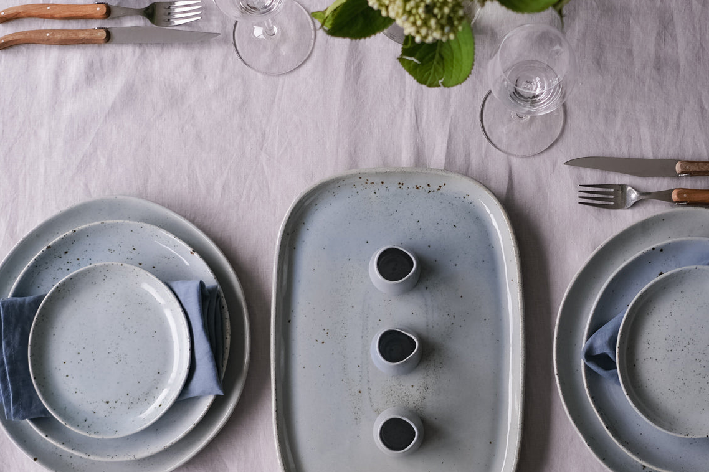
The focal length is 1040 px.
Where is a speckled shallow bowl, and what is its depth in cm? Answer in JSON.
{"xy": [109, 349], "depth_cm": 99.7}
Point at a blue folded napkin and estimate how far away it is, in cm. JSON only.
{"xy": [21, 327], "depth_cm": 100.1}
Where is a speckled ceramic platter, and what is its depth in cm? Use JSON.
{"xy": [446, 366], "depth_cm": 99.3}
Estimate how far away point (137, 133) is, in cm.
105.0
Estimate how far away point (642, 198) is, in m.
0.992
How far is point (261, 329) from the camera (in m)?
1.021
